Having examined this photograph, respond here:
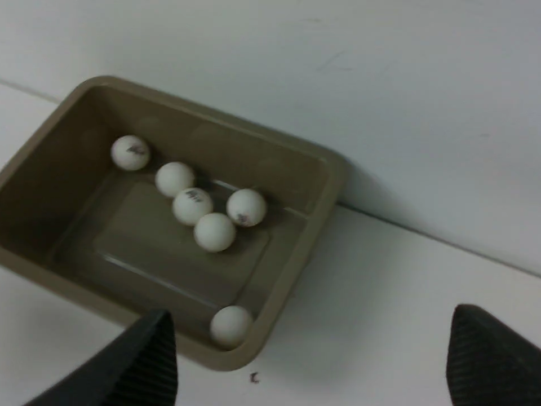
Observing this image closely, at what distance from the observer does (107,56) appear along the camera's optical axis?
0.55 m

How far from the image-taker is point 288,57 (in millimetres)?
420

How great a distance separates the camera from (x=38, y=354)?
508 mm

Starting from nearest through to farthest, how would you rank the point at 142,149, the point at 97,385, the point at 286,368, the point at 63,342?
the point at 97,385 < the point at 286,368 < the point at 63,342 < the point at 142,149

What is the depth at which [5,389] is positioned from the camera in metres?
0.49

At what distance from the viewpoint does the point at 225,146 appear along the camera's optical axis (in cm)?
53.3

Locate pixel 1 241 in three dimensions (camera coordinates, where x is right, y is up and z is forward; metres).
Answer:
(-0.256, -0.036, 0.503)

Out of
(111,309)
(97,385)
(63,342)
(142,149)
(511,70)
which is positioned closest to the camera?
(97,385)

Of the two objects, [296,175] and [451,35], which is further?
[296,175]

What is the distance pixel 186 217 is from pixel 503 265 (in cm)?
31.8

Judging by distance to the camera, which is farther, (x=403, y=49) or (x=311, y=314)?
(x=311, y=314)

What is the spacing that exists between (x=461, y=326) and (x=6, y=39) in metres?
0.67

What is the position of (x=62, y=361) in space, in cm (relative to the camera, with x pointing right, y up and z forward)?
(-19.9, -15.2, 50.1)

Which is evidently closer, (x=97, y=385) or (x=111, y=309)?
(x=97, y=385)

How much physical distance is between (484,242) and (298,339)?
0.681ft

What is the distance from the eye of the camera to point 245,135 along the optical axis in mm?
497

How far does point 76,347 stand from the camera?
507 millimetres

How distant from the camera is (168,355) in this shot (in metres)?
0.11

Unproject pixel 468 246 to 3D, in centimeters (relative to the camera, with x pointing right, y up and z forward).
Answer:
(20.1, -4.5, 51.3)

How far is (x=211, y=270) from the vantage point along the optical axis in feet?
1.73

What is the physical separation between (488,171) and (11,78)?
0.62m

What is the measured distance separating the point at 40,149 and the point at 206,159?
0.16m

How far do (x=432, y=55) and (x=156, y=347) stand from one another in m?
0.30
